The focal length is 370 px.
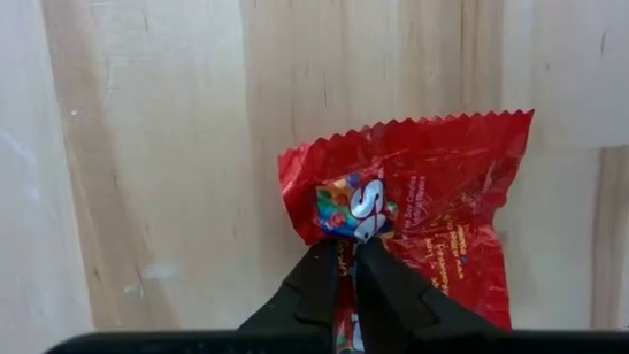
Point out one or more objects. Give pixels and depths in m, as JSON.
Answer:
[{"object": "crinkly red packet", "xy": [424, 207], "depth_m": 0.102}]

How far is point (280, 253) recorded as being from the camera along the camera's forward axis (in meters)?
0.108

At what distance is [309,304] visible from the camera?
0.066 metres

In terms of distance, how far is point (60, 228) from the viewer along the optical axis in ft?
0.308

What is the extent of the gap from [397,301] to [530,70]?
0.093m

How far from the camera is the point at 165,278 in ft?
0.334

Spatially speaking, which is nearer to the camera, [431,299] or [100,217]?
[431,299]

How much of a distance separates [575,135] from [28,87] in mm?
161

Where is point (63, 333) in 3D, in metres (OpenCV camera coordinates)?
(-0.068, 0.042, 0.098)

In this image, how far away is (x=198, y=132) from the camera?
98mm

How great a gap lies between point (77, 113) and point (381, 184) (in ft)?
0.255

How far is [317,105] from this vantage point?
0.105m

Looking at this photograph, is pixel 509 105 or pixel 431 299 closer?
pixel 431 299

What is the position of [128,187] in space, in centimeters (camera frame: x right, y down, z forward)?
(-4.9, 0.3, 9.6)

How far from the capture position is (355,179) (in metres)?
0.094

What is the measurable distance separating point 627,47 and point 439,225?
0.092m

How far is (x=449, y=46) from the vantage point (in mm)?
111
